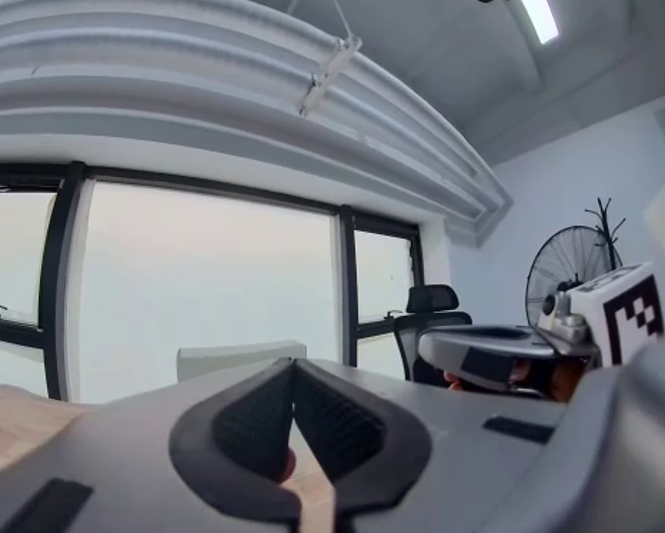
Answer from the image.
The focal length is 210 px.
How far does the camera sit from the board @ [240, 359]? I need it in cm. 33.2
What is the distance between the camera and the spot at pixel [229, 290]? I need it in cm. 109.7
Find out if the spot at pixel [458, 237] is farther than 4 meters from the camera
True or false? false
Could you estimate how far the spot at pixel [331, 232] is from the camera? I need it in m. 1.566
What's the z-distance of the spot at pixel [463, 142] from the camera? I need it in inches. 46.9
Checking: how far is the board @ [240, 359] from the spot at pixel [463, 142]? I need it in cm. 161.9
